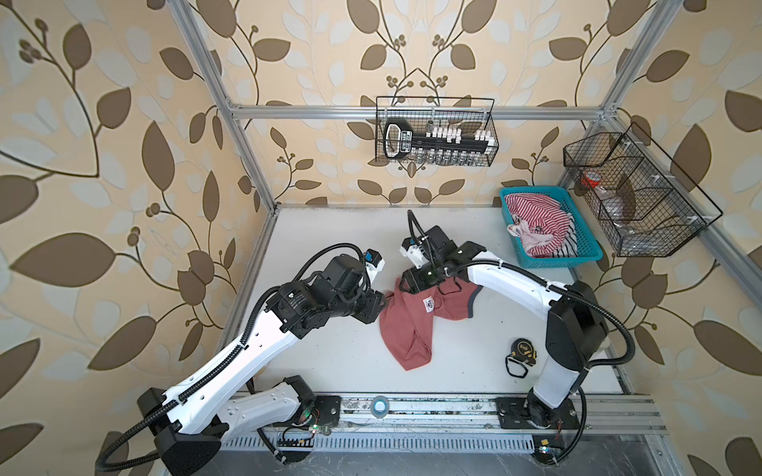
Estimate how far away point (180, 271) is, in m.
0.749
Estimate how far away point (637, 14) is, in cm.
74.9
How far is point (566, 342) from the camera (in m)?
0.465
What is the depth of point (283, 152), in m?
1.071
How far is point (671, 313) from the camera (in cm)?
73.0
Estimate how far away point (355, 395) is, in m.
0.787
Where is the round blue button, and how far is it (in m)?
(380, 406), 0.765 m
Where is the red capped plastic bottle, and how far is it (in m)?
(619, 209), 0.803 m
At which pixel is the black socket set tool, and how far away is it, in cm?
(436, 145), 86.3 cm
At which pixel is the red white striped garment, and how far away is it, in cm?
(544, 215), 106.5 cm
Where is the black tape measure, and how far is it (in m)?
(514, 358), 0.835 m
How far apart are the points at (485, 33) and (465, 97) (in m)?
0.171
